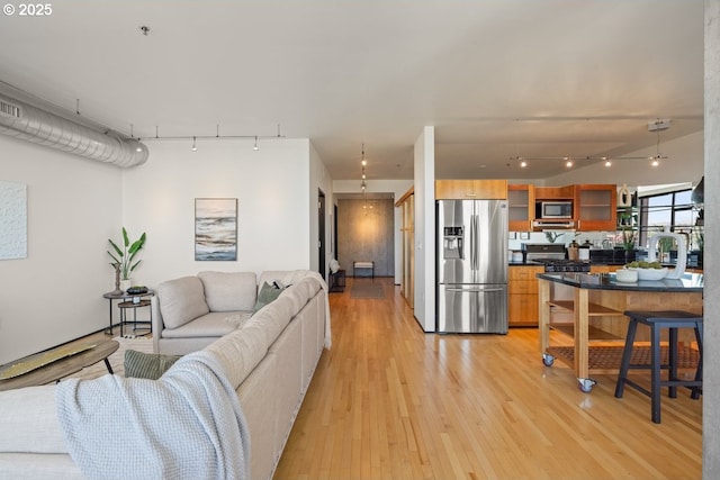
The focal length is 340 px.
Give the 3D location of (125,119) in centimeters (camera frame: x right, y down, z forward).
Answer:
(-294, -151, 421)

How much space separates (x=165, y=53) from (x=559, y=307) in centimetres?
454

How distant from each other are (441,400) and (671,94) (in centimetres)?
397

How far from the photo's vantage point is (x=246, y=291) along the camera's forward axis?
4.03 m

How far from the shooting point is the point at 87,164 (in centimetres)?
455

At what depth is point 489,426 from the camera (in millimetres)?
2330

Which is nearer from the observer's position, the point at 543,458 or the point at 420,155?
the point at 543,458

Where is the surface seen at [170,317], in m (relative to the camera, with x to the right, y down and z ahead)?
(-1.88, 0.77, 3.32)

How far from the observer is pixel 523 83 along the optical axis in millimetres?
3271

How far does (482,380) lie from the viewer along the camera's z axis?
311cm

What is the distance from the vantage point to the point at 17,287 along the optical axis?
3684mm

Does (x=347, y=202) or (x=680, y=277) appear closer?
(x=680, y=277)

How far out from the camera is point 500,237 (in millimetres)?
4719

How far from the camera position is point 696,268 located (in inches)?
173

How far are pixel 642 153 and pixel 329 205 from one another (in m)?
5.93

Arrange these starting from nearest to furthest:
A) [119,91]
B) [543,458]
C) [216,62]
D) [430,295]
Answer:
[543,458] < [216,62] < [119,91] < [430,295]

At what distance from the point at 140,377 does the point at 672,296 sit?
13.6 feet

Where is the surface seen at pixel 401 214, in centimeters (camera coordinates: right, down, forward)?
(108, -68, 885)

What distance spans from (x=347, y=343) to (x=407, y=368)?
1.03 metres

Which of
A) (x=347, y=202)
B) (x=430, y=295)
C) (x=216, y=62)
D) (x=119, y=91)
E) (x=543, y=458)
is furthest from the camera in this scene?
(x=347, y=202)

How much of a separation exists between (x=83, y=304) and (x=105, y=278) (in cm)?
46

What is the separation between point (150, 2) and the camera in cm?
210

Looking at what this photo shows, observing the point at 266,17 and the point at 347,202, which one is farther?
the point at 347,202
